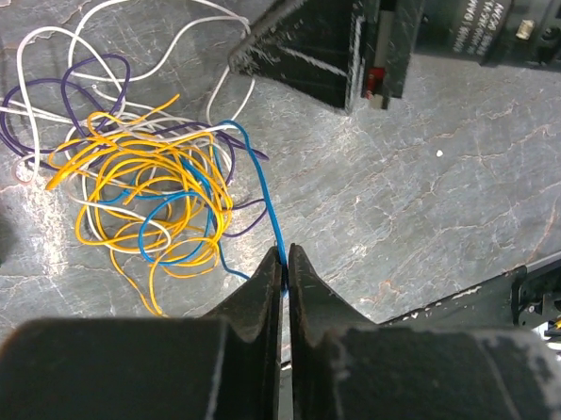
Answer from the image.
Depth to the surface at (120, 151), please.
About 22.6 cm
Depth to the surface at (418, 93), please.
About 31.7 cm
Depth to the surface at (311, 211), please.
About 29.4 cm
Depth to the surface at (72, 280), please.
About 23.4 cm
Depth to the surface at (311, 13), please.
About 16.9 cm
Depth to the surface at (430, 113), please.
About 32.7 cm
